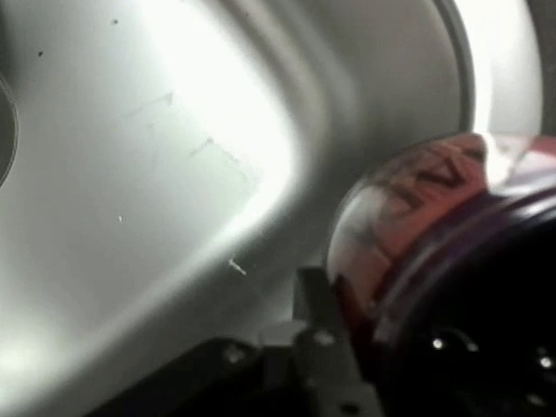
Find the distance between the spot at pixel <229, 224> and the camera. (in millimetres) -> 399mm
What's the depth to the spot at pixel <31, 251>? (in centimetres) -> 38.8cm
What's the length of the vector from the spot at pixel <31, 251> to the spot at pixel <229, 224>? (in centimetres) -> 12.5cm
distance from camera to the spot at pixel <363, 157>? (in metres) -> 0.394m
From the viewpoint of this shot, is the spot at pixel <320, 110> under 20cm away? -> no
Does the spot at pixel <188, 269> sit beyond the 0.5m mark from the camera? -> no
